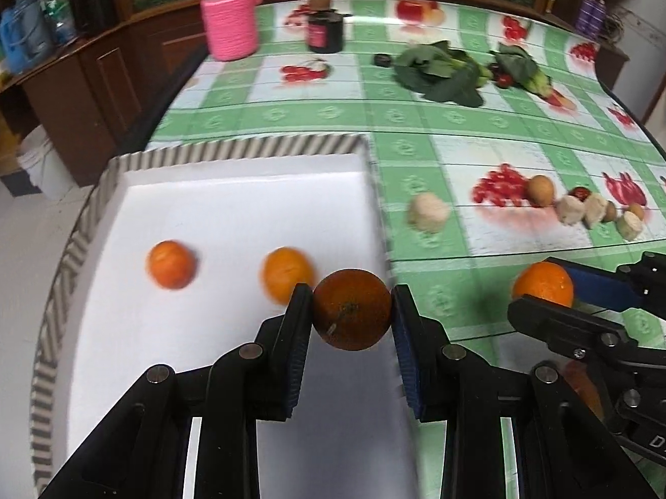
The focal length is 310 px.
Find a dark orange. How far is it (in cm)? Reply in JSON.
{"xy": [352, 310], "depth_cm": 10.5}
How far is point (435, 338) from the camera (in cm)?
8.6
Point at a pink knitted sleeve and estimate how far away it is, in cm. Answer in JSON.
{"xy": [227, 16], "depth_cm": 34.2}
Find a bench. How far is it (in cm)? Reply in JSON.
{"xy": [505, 127], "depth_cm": 31.9}
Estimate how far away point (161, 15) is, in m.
0.854
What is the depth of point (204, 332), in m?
0.169
